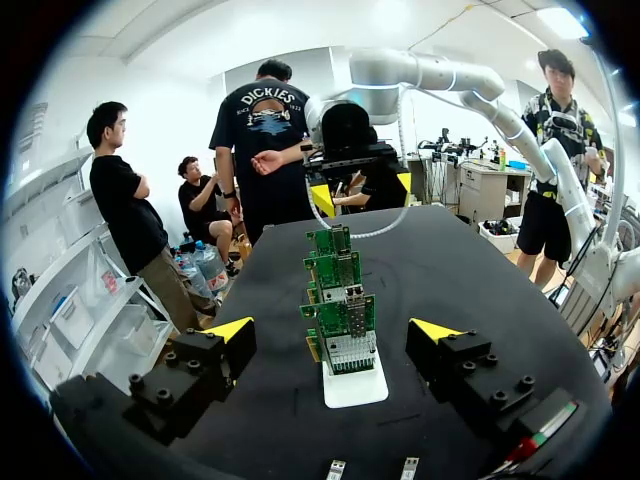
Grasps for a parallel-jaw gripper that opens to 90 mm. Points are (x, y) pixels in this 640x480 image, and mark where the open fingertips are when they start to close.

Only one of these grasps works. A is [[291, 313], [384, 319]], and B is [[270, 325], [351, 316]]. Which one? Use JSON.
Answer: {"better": "A", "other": "finger_hits_object"}

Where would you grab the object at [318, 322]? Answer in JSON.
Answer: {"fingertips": [[295, 326], [382, 306]]}

